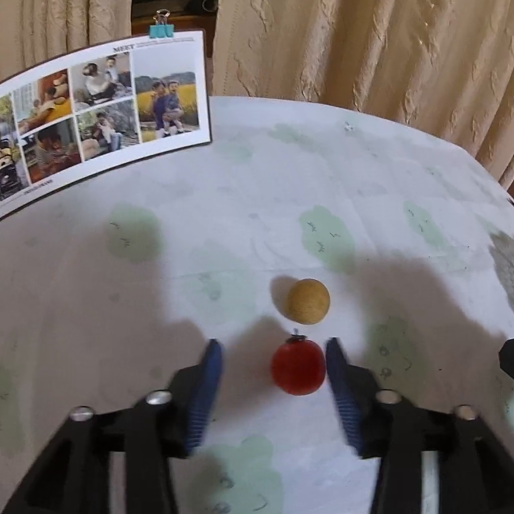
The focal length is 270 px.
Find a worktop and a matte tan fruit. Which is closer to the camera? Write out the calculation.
Worktop: at (232, 196), depth ≈ 22.8 cm
Matte tan fruit: at (308, 301), depth ≈ 15.1 cm
Depths: 15.1 < 22.8
Closer to the camera: matte tan fruit
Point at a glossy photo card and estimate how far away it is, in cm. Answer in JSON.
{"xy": [86, 125], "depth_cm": 19.2}
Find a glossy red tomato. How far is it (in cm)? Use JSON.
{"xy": [299, 367], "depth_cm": 12.6}
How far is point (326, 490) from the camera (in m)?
0.104
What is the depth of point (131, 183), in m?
0.224
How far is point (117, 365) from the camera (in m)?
0.128
